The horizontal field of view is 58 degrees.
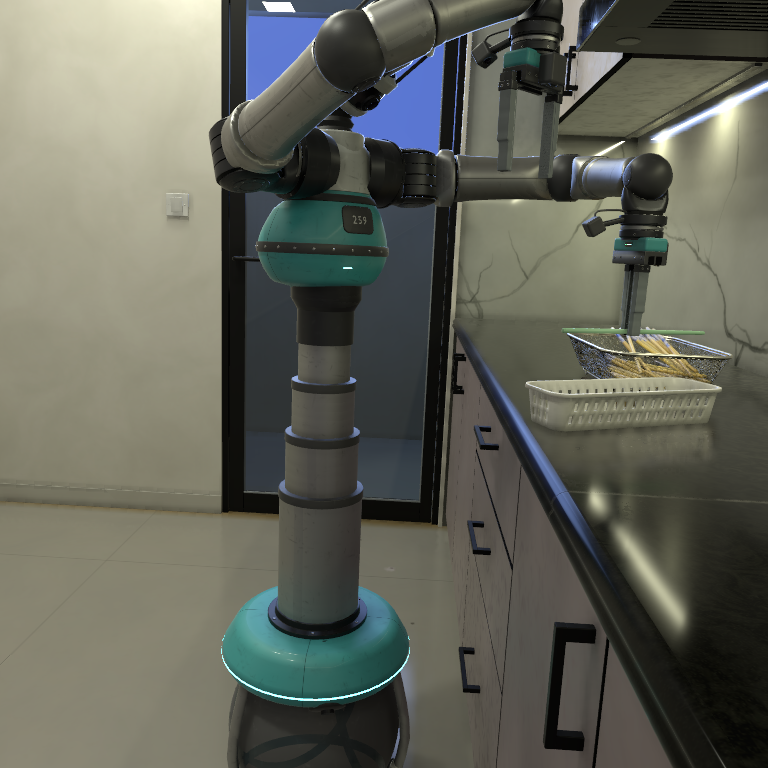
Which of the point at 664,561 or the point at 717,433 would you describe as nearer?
the point at 664,561

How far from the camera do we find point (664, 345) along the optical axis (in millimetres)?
1454

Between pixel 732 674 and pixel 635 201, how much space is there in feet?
2.593

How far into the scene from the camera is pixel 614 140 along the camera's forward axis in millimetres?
2559

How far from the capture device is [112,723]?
1607 millimetres

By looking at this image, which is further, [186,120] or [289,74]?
[186,120]

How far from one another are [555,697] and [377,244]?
2.607ft

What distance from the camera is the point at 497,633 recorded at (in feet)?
3.935

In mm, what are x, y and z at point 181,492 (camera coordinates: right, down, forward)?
(-842, 451, 2890)

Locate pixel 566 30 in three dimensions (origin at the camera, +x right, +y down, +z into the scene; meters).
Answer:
(0.584, -1.131, 2.222)

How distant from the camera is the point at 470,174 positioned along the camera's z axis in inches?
50.17

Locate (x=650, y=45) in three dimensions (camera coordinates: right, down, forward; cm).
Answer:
(57.1, -72.5, 148.8)

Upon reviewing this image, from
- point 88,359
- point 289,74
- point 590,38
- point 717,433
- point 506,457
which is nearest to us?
point 289,74

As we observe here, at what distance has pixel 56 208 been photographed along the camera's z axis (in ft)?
8.854

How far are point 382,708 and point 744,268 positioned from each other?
1.301m

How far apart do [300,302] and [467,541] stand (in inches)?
36.06

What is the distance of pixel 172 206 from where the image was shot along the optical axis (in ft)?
8.737

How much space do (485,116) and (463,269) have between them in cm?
56.2

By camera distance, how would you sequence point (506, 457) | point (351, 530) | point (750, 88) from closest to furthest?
point (506, 457) < point (351, 530) < point (750, 88)

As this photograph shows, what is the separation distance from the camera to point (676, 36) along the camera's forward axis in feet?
4.667

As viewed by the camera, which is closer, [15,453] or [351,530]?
[351,530]

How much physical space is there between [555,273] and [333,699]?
1902mm

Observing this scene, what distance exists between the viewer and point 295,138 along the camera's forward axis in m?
0.953
